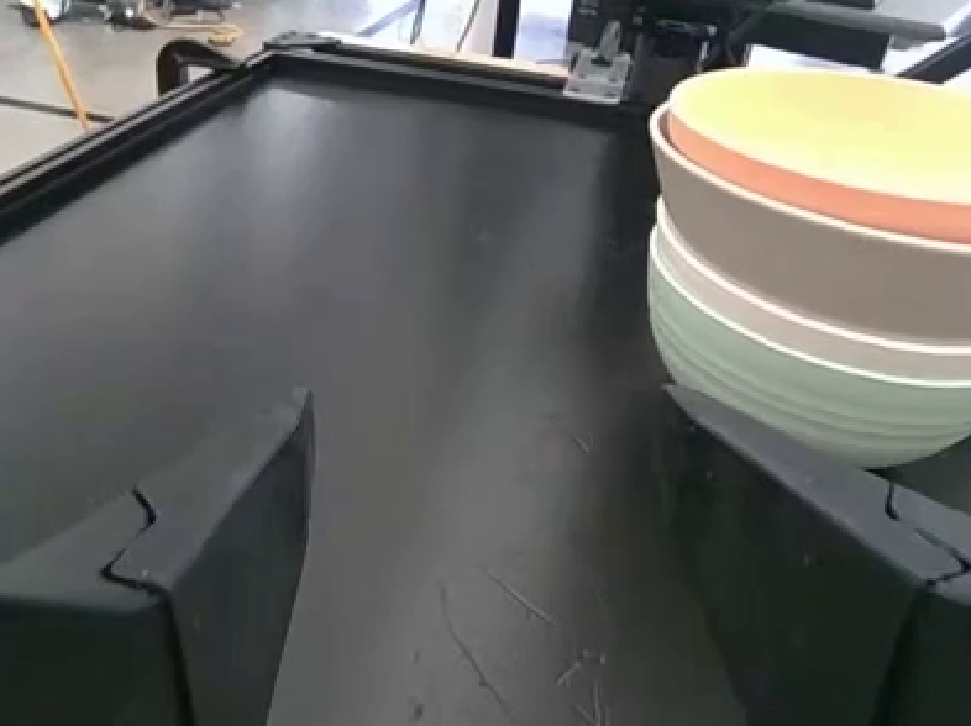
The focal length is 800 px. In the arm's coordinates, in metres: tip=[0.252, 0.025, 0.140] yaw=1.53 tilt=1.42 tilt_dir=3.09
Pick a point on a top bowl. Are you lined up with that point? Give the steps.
Top bowl: pixel (900, 156)
Going straight down, the gripper lands: below the image
Gap right in the image: about 0.193 m
Gap up in the image: about 0.229 m
Image right, in the arm's axes = (cos(yaw), sin(yaw)) = (cos(1.53), sin(1.53)) = (0.041, 0.999)
Image up, in the arm's axes = (-sin(yaw), cos(yaw)) = (-0.999, 0.041)
Move = gap right * image right + gap up * image up = 0.193 * (0.041, 0.999) + 0.229 * (-0.999, 0.041) = (-0.221, 0.202) m
Goal = tip + move = (0.252, 0.025) + (-0.221, 0.202) = (0.031, 0.227) m
Length of the move = sqrt((-0.221)^2 + 0.202^2) = 0.299 m
Lined up (within 0.02 m)? 0.299 >= 0.02, so no
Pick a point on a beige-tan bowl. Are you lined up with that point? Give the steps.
Beige-tan bowl: pixel (890, 282)
Going straight down, the gripper lands: below the image
Gap right in the image: about 0.141 m
Gap up in the image: about 0.132 m
Image right, in the arm's axes = (cos(yaw), sin(yaw)) = (cos(1.53), sin(1.53)) = (0.041, 0.999)
Image up, in the arm's axes = (-sin(yaw), cos(yaw)) = (-0.999, 0.041)
Move = gap right * image right + gap up * image up = 0.141 * (0.041, 0.999) + 0.132 * (-0.999, 0.041) = (-0.126, 0.146) m
Goal = tip + move = (0.252, 0.025) + (-0.126, 0.146) = (0.126, 0.171) m
Length of the move = sqrt((-0.126)^2 + 0.146^2) = 0.193 m
Lined up (within 0.02 m)? 0.193 >= 0.02, so no
